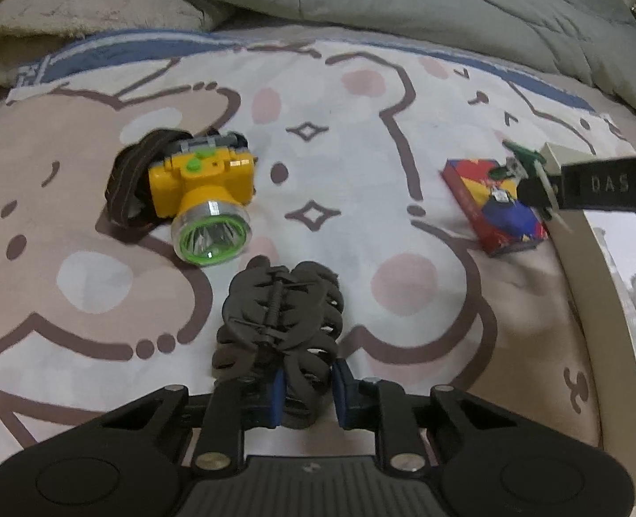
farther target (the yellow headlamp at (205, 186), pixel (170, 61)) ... Pixel (170, 61).
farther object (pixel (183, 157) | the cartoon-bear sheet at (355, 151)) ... The cartoon-bear sheet at (355, 151).
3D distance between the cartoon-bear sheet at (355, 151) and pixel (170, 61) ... 259 millimetres.
